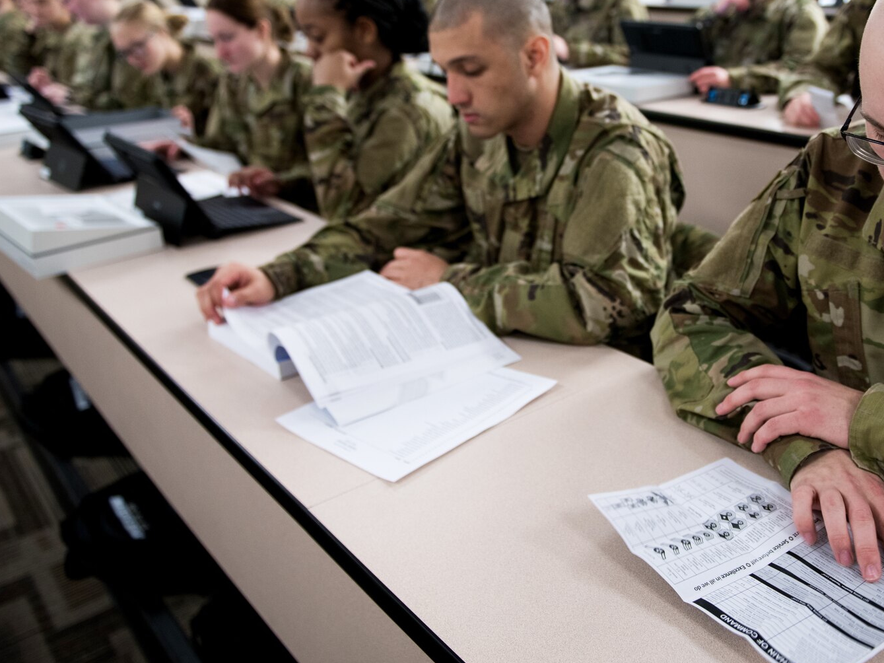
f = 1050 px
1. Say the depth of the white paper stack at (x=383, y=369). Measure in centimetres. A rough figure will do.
113
